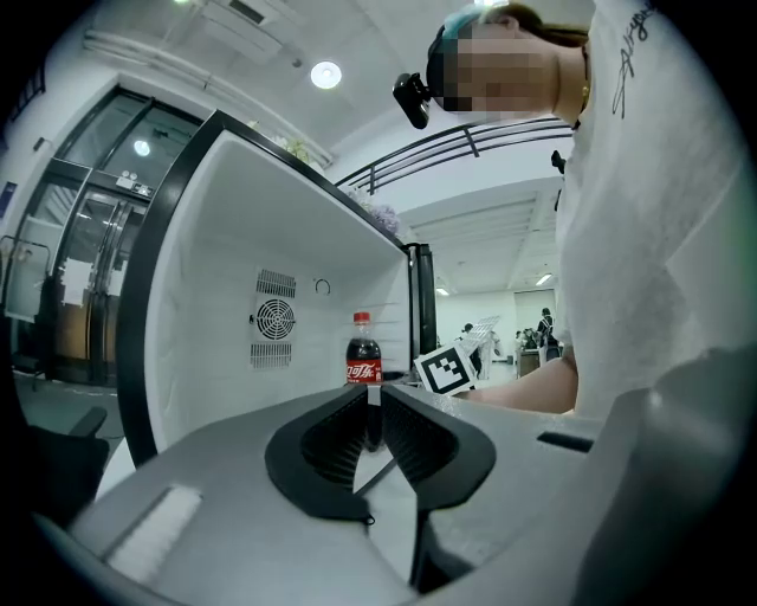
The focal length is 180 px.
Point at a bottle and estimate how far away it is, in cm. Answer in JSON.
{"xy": [363, 354], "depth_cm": 28.6}
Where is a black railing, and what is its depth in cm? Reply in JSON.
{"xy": [438, 148], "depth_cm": 194.3}
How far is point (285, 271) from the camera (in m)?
0.370
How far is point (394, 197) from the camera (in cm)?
229.2
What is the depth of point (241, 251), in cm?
29.1
